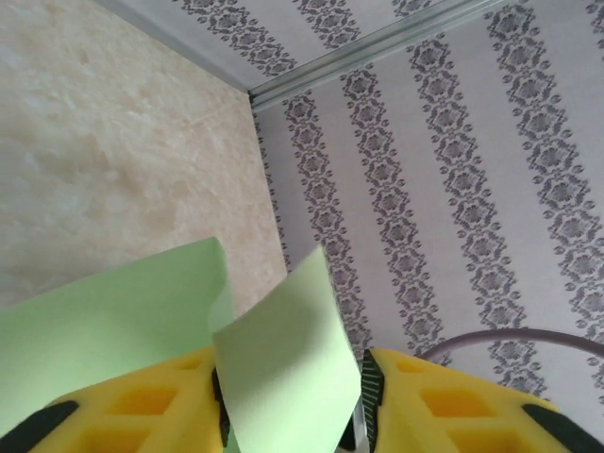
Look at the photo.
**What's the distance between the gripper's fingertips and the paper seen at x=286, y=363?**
I'd put it at 0.5 inches.

